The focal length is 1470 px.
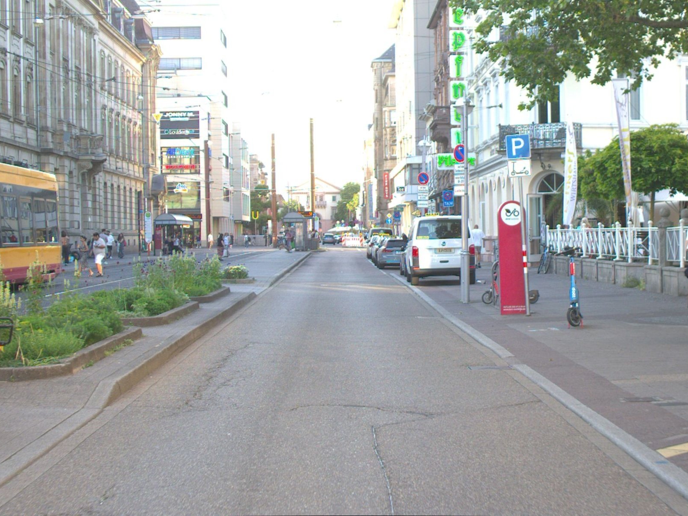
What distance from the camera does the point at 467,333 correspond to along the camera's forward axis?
2363 centimetres

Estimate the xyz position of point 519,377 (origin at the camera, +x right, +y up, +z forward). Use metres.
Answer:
(1.92, -1.30, 16.06)

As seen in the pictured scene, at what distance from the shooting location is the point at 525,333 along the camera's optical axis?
22.8 metres

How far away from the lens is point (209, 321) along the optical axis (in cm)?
2390

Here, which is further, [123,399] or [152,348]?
[152,348]

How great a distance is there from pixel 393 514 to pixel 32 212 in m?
31.4

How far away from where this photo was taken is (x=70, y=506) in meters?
8.45

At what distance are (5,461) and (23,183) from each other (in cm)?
2789

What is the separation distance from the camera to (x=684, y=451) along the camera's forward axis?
34.4 feet

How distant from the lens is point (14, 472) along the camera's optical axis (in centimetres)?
970

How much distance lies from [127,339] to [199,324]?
4412mm

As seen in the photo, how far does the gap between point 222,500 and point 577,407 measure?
544cm

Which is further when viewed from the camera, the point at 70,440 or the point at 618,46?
the point at 618,46

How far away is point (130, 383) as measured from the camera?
1401 centimetres

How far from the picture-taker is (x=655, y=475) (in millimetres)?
9472

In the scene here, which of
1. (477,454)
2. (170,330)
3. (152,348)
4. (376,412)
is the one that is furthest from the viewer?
(170,330)

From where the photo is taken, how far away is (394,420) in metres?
12.3

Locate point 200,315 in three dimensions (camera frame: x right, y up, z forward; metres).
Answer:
(-2.41, -0.96, 24.69)

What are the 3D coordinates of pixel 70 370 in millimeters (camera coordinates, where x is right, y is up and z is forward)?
(-2610, -1069, 14096)

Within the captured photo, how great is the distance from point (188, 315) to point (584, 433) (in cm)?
1238

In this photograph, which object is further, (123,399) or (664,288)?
(664,288)

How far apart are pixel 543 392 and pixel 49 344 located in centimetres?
512

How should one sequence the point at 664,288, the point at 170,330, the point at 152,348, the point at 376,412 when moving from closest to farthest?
the point at 376,412 < the point at 152,348 < the point at 170,330 < the point at 664,288
